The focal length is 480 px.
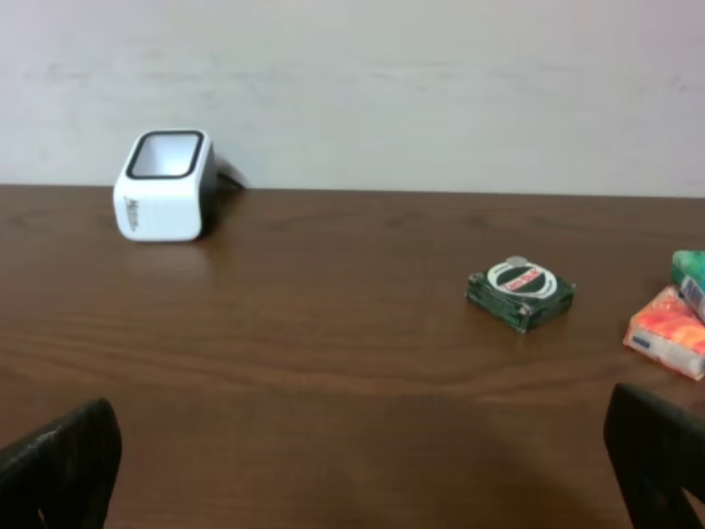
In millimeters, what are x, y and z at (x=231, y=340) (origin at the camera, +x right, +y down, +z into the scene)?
(-95, 59, 373)

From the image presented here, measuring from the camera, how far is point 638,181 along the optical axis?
59.2 centimetres

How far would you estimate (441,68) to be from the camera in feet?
1.773

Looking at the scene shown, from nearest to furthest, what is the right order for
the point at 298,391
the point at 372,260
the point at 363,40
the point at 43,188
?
the point at 298,391
the point at 372,260
the point at 363,40
the point at 43,188

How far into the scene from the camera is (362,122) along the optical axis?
579 millimetres

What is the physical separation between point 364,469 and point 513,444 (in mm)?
92

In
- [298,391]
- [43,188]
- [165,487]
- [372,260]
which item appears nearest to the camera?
[165,487]

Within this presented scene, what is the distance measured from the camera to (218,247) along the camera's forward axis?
1.636 ft

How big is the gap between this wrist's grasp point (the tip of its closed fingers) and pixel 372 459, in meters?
0.203

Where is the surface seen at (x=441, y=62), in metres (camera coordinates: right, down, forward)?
(0.101, -0.229, 0.538)

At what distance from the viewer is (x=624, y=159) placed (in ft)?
1.901

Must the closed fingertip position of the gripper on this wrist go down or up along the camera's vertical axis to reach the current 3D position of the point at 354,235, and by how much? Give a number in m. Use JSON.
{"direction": "up", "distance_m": 0.066}

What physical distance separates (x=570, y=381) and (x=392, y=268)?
0.189m

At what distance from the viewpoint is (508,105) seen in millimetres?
556

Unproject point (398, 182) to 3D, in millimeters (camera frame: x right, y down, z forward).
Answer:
(60, -105, 616)

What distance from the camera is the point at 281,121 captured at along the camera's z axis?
1.919 feet

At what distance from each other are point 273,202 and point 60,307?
0.882 feet

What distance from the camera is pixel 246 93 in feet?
1.871

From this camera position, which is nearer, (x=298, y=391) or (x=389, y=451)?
(x=389, y=451)

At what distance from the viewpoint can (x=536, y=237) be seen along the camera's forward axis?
1.681ft

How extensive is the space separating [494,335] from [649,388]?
0.109m

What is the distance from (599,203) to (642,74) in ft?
0.495

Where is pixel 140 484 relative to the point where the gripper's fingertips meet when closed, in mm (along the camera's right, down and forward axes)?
(-120, 90, 173)

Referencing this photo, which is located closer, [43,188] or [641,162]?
[641,162]

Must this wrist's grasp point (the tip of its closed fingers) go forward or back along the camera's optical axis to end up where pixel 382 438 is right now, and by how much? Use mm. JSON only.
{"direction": "forward", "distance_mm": 198}

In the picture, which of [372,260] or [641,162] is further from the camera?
[641,162]

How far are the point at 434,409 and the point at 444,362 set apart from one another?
0.153 ft
